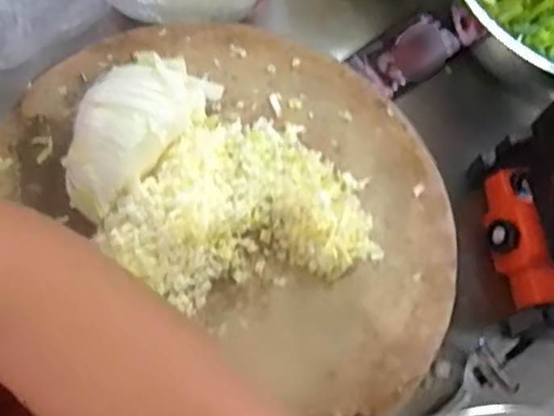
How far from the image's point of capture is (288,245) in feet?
1.912

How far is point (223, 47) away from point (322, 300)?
0.944ft

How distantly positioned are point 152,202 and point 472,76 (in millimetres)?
450

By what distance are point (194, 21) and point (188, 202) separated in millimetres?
235

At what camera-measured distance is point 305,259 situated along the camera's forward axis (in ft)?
1.891

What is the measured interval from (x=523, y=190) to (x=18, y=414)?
0.576 m

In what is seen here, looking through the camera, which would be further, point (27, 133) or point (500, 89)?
point (500, 89)

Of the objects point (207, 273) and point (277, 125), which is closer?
point (207, 273)

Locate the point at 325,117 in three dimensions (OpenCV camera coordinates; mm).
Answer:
(45, -92, 651)

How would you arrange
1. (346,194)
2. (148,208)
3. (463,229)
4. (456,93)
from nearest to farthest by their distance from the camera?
(148,208), (346,194), (463,229), (456,93)

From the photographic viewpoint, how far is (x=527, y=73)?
0.776m

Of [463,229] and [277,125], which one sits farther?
[463,229]

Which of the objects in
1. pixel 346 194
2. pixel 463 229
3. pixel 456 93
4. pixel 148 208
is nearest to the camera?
pixel 148 208

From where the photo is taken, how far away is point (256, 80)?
2.148 ft

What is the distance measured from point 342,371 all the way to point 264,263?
0.117 meters

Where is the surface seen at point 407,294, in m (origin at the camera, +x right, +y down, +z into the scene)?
(0.114, 0.079, 0.590)

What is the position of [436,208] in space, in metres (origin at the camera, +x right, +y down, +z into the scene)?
(0.148, 0.001, 0.634)

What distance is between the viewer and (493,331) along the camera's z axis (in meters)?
0.669

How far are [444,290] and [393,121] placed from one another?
6.97 inches

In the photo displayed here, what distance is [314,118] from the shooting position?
648 millimetres

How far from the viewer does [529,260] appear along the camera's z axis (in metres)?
0.645

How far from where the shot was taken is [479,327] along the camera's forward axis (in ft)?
2.225

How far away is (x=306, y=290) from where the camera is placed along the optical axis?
22.72 inches
